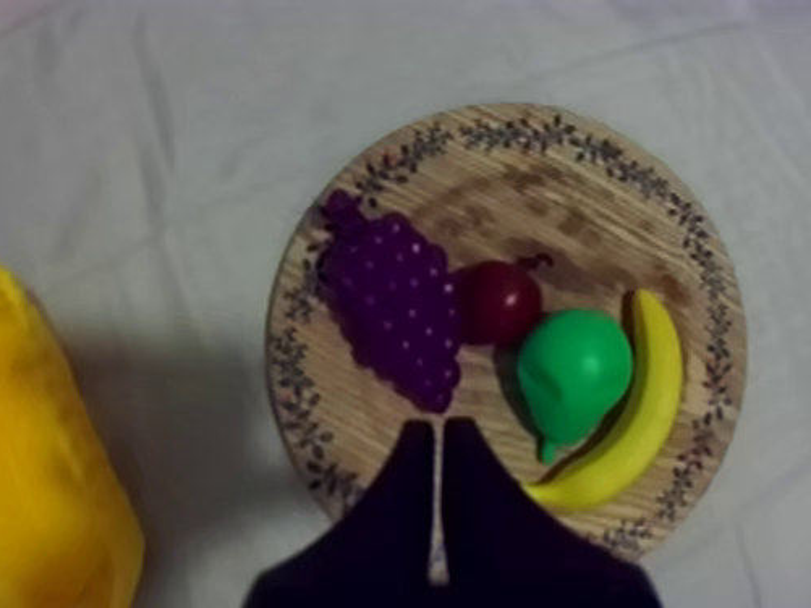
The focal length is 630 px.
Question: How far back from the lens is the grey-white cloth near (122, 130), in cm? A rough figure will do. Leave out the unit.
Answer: 38

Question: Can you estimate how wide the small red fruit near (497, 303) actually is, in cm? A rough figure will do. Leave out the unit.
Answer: 5

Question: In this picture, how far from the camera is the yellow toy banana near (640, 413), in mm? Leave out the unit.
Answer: 370

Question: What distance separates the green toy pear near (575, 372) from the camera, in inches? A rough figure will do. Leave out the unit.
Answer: 13

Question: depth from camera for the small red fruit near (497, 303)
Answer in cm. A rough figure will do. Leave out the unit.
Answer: 36

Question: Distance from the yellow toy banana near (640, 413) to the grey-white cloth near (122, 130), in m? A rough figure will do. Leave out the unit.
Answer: 0.39

